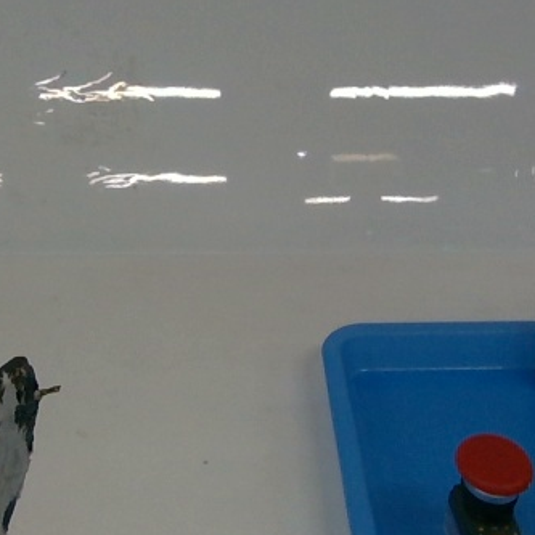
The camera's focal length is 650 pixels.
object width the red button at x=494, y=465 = 3.7 centimeters
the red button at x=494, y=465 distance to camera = 32.8 centimeters
